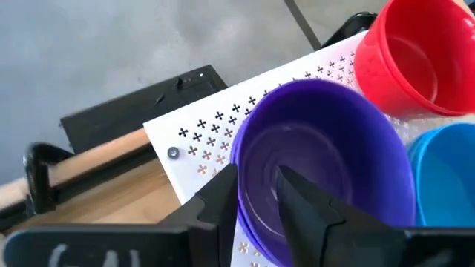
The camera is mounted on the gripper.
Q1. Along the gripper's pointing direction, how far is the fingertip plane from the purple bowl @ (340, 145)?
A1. 75 mm more.

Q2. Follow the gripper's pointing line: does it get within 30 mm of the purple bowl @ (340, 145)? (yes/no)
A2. No

